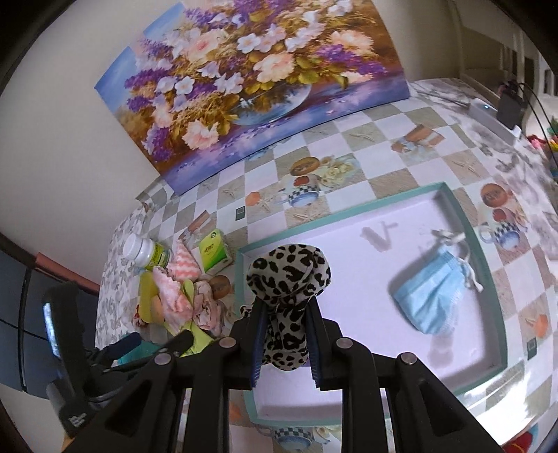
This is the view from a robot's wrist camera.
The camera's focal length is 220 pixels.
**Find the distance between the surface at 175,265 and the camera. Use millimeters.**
approximately 341 mm

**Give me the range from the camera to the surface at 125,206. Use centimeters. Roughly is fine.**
approximately 63 cm

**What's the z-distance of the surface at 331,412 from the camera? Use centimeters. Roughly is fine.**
approximately 18 cm

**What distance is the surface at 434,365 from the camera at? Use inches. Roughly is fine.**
approximately 6 in

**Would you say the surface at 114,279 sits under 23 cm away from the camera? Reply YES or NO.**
NO

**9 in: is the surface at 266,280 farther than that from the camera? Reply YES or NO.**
NO

